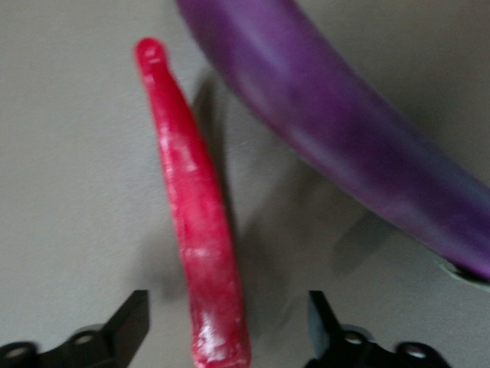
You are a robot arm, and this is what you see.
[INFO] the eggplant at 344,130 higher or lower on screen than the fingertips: higher
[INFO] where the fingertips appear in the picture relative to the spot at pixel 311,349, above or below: above
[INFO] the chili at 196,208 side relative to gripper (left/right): left
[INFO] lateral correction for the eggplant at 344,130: right by 5 centimetres
